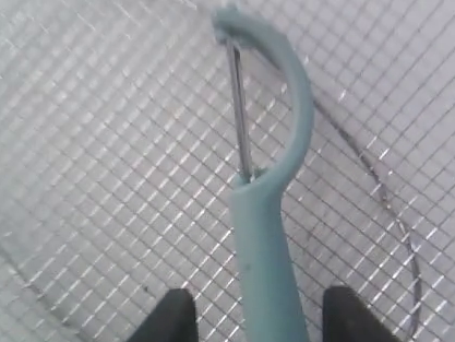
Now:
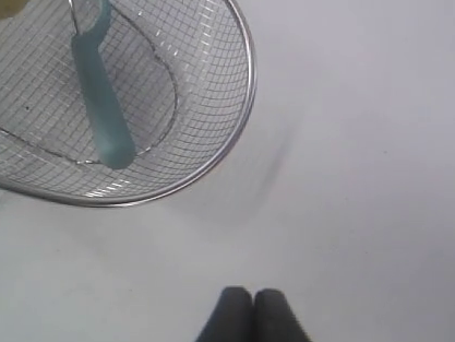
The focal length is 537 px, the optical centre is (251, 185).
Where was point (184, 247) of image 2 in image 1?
out of view
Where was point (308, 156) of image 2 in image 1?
out of view
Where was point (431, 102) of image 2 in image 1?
out of view
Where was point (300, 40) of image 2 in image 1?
out of view
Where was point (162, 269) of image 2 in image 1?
out of view
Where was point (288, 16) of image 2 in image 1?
out of view
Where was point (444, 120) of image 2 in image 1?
out of view
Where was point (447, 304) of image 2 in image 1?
out of view
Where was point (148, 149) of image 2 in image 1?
out of view
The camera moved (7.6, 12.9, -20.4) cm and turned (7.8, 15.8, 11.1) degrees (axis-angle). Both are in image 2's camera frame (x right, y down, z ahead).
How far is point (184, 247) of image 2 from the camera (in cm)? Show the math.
Same point in image 1: out of view, so can't triangulate
Estimated depth ≈ 38.3 cm
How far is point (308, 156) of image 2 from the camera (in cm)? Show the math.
Same point in image 1: out of view, so can't triangulate
Estimated depth ≈ 42.3 cm
